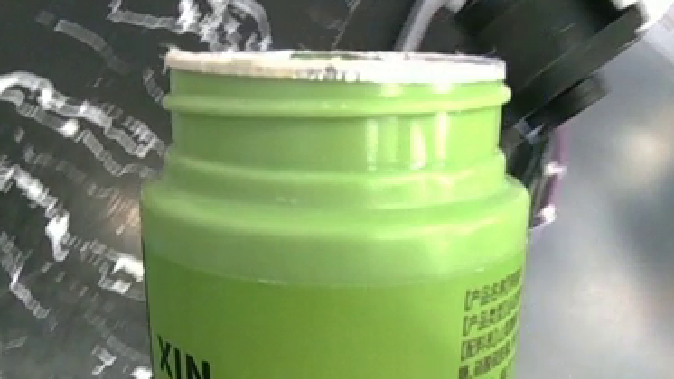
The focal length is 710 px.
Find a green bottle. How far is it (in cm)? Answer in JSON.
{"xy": [335, 212], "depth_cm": 6.6}
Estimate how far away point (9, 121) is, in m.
0.349
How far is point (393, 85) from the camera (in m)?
0.066
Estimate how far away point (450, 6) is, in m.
0.530
